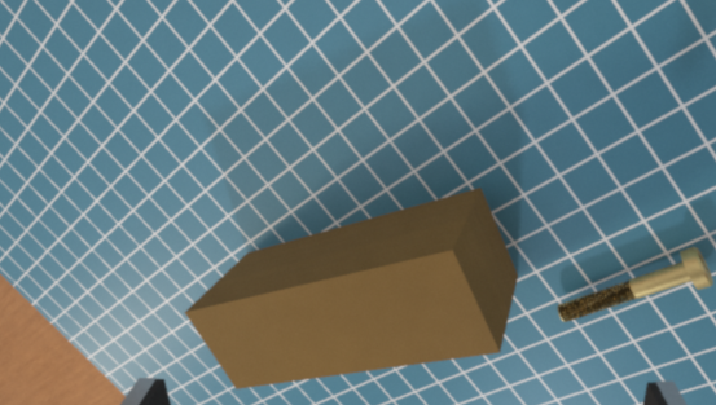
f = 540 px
(1) Say the depth of the block at (x=364, y=296).
a: 326 mm
b: 69 mm
c: 709 mm
d: 150 mm
Solution: d: 150 mm
(2) Determine the additional camera distance of point (x=337, y=126) over the bolt at (x=641, y=286).
a: 47 mm
b: 25 mm
c: 7 mm
d: 13 mm
Solution: b: 25 mm
(3) Where along the depth axis is point (x=201, y=1), counting from the camera?
a: 93 mm
b: 169 mm
Solution: b: 169 mm
(4) How much distance separates the camera from point (x=475, y=214)?
a: 88 mm
b: 51 mm
c: 151 mm
Solution: c: 151 mm
(5) Depth comparison between point (x=87, y=56) and point (x=71, y=274): which is farther?
a: point (x=71, y=274)
b: point (x=87, y=56)
Solution: a: point (x=71, y=274)
